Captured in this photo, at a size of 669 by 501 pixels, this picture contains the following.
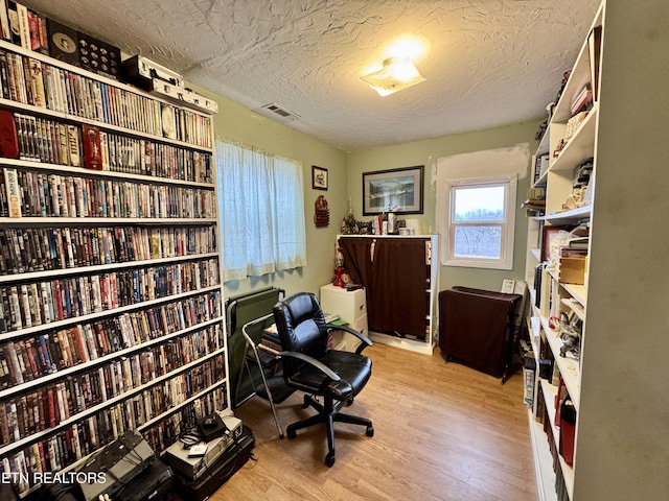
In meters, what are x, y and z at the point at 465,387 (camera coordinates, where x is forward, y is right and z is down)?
(2.40, 1.17, 1.22)

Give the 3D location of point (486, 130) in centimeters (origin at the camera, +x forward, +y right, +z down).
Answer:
(282, 159, -125)

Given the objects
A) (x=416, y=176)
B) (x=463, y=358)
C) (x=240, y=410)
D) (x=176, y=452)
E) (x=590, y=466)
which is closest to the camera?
(x=590, y=466)

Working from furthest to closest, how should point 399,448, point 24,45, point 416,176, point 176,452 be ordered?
point 416,176 > point 399,448 > point 176,452 > point 24,45

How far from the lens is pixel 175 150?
1.60 m

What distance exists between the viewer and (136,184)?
1.44m

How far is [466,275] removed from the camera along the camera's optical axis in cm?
306

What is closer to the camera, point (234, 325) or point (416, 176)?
point (234, 325)

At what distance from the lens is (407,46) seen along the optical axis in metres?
1.49

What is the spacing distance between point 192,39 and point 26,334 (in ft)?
5.23

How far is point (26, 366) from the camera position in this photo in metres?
1.11

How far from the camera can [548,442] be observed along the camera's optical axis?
165 cm

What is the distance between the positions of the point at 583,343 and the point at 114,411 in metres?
2.03

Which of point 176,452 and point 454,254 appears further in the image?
point 454,254

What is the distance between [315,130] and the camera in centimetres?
287

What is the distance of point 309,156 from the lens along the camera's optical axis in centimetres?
306

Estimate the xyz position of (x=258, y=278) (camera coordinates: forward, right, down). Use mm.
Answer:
(2520, -707, 258)

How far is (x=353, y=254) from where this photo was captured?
338cm

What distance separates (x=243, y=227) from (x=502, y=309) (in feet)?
8.01

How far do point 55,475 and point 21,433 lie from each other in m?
0.26

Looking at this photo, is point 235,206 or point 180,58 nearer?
point 180,58

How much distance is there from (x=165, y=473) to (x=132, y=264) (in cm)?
104

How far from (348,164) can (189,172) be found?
2412 mm
